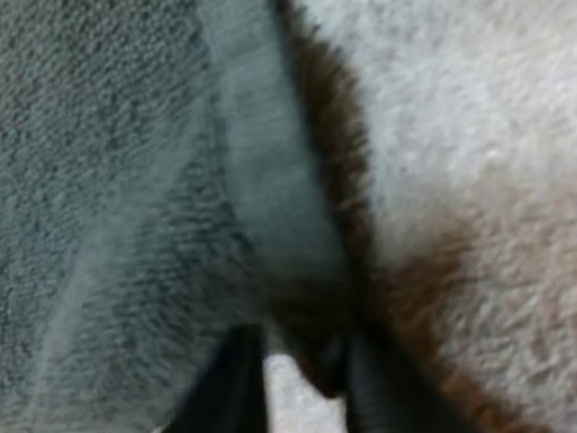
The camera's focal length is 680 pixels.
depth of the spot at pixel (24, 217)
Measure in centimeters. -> 17 centimeters
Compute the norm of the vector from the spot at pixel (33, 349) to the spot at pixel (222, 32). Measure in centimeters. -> 10 centimeters
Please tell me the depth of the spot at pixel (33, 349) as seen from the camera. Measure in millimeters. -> 171 millimeters
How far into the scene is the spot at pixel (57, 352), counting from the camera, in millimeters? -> 158 millimeters
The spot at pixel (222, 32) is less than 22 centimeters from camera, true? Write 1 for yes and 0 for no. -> 1
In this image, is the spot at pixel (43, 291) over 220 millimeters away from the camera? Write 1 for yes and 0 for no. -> 0
